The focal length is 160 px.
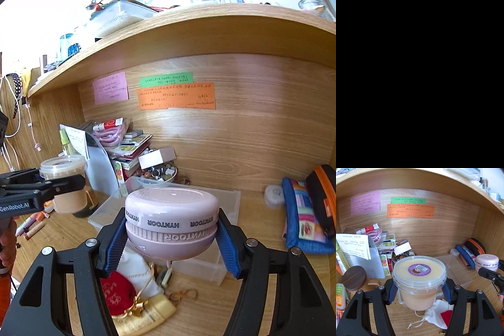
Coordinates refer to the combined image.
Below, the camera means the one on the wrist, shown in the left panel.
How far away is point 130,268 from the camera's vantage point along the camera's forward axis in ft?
0.673

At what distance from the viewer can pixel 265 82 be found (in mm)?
252

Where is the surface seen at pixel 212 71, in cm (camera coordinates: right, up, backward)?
(9.5, 21.0, -29.1)

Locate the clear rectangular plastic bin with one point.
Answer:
[224,196]

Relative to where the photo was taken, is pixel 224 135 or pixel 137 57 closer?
pixel 137 57

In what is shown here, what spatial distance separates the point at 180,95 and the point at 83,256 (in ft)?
1.216

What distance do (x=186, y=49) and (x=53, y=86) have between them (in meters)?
0.344

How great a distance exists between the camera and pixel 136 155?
1.303ft

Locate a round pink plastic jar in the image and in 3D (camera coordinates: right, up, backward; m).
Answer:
[171, 221], at (0.002, -0.026, -0.072)

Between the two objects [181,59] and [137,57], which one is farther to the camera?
[181,59]

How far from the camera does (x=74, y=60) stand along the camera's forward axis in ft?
0.550

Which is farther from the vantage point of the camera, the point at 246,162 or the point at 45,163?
the point at 246,162

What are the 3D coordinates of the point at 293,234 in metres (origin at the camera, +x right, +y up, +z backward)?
(0.217, -0.113, -0.193)

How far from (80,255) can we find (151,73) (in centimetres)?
40.2

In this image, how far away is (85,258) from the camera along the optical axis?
0.193 feet

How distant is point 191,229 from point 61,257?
0.071 m

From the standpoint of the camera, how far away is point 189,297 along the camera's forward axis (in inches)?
7.42

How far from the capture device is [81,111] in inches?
19.98

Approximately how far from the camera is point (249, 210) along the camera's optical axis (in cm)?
33.1

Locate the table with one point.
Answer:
[211,312]
